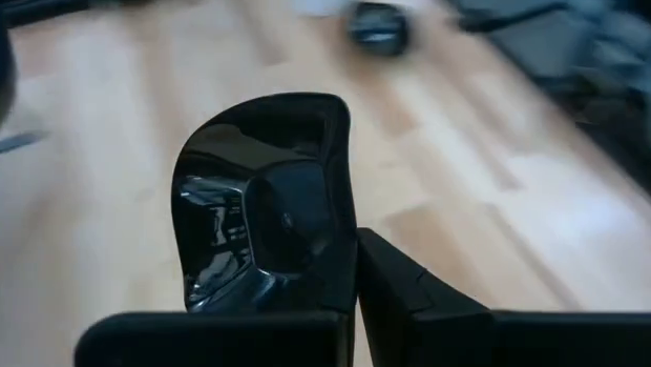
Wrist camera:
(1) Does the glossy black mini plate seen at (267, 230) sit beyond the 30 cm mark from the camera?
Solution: no
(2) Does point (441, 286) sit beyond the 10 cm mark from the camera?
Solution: no
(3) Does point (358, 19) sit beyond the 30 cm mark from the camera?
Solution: yes
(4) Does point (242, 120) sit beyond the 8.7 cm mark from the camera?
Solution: yes
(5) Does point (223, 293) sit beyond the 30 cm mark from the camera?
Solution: no
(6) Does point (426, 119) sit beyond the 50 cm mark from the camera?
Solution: no
